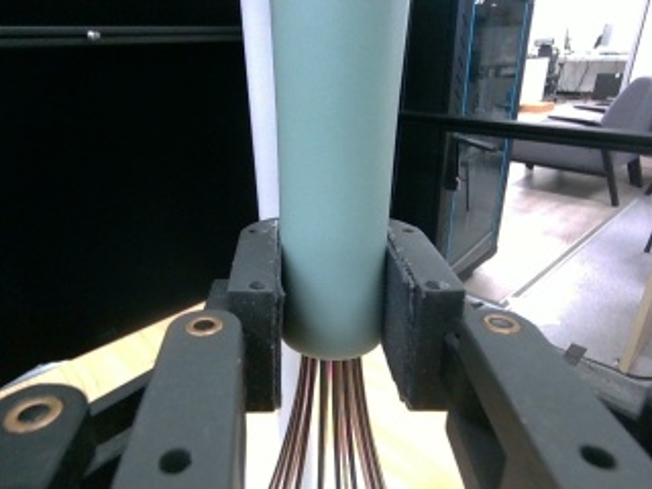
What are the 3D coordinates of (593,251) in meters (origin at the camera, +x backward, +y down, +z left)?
(-2.264, 0.036, -1.329)

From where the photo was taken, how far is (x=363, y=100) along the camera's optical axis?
7.9 centimetres

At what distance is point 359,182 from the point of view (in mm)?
84

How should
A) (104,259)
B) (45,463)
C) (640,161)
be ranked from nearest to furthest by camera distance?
1. (45,463)
2. (104,259)
3. (640,161)

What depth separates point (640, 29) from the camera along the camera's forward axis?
3.831 m

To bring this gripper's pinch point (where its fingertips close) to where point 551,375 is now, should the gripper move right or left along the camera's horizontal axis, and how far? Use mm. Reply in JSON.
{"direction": "right", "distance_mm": 28}

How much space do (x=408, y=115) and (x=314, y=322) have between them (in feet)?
3.968

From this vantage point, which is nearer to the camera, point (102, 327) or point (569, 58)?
point (102, 327)

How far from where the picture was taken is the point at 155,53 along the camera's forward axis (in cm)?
108.2

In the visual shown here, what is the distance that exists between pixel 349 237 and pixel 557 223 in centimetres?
284.7

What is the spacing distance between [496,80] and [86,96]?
1385 mm

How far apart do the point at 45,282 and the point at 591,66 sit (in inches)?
192.09

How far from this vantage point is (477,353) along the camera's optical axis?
6.8 centimetres

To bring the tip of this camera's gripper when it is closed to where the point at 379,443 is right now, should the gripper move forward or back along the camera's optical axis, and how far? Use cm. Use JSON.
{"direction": "forward", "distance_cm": 29.3}

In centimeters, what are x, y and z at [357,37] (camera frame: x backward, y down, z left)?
(-7.5, -3.5, -0.5)

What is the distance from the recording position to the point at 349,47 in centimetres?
7.6

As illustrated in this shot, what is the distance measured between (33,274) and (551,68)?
4.875 meters

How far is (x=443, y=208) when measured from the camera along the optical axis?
1.559 m

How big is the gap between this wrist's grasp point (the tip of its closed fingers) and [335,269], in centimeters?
2.4

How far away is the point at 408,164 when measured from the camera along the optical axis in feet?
4.897

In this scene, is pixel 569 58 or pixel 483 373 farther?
pixel 569 58

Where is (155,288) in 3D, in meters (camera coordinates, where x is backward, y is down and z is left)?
(-1.272, 0.129, 0.499)

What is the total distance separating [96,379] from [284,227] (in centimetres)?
48.7

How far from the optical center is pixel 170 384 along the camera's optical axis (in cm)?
5.8

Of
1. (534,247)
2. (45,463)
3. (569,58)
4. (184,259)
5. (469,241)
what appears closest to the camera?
(45,463)

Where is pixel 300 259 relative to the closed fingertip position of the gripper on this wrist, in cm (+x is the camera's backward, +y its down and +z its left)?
(2.3, -0.3, 0.8)

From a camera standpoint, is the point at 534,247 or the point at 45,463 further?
the point at 534,247
